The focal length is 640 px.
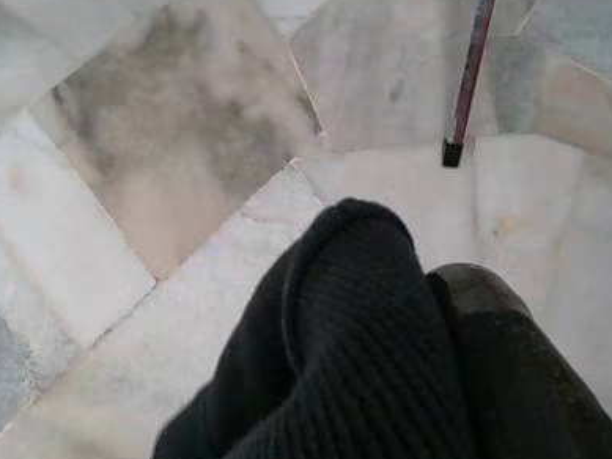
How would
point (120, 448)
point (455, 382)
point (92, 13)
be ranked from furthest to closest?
point (92, 13), point (120, 448), point (455, 382)

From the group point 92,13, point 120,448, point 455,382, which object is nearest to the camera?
point 455,382

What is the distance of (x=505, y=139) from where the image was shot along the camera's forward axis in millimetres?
847

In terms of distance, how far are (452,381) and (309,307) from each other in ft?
0.061

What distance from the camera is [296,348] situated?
0.234 feet

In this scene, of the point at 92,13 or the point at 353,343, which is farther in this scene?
the point at 92,13

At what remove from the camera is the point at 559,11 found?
943 mm

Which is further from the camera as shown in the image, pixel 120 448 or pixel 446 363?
pixel 120 448

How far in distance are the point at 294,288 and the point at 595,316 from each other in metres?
0.780

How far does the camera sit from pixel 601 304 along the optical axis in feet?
2.522

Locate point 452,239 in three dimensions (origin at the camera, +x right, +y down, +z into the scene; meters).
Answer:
(0.181, 0.013, 0.783)

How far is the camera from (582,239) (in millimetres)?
800

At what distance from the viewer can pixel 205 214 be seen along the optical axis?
779 millimetres

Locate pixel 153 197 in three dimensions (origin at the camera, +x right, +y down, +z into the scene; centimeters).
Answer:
(-18.6, -3.9, 78.7)

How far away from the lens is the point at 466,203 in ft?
2.636

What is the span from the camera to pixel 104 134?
2.698 feet

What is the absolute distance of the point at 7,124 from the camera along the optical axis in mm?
825

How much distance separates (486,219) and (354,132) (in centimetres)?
20.2

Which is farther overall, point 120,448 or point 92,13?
point 92,13

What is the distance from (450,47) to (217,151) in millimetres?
360

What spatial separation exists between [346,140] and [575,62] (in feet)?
1.174

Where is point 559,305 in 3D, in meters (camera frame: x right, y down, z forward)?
(0.309, 0.093, 0.763)

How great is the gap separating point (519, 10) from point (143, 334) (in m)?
0.698
